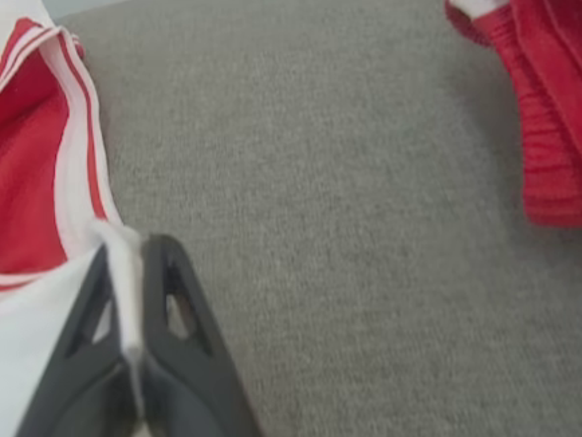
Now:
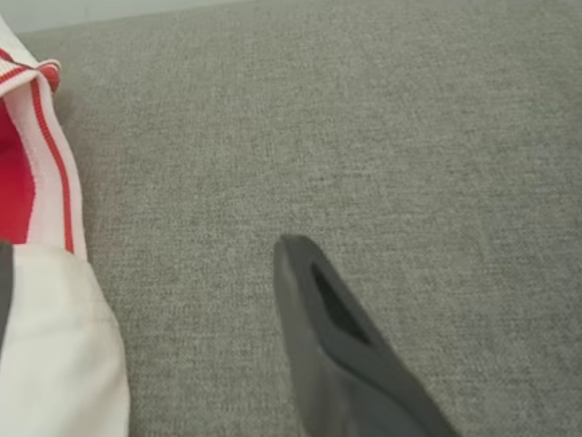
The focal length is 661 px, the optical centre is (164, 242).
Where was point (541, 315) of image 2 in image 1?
[399, 132]
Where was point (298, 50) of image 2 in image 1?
[251, 1]
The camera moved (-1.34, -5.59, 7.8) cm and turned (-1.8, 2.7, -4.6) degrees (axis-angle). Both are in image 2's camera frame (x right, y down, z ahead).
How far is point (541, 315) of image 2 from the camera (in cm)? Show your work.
In image 1: (399, 132)
Lens distortion: small
Without the rotation = (399, 132) rotated by (1.8, -2.7, 4.6) degrees = (374, 130)
Parallax in y = 130 - 315 = -185 px
Pixels from centre = 130 - 242 = -112 px
Depth = (focal length * move down - pixels from centre * move ahead) / parallax = (661 * (-5.59) - (-112) * 7.8) / (-185) = (-3694.99 - (-873.6)) / (-185) = -2821.39 / (-185) = 15.3 cm
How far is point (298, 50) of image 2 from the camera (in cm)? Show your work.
In image 1: (251, 1)
Lens distortion: small
Without the rotation = (251, 1) rotated by (1.8, -2.7, 4.6) degrees = (240, -15)
Parallax in y = -15 - 50 = -65 px
Pixels from centre = -15 - 242 = -257 px
Depth = (focal length * move down - pixels from centre * move ahead) / parallax = (661 * (-5.59) - (-257) * 7.8) / (-65) = (-3694.99 - (-2004.6)) / (-65) = -1690.39 / (-65) = 26.0 cm
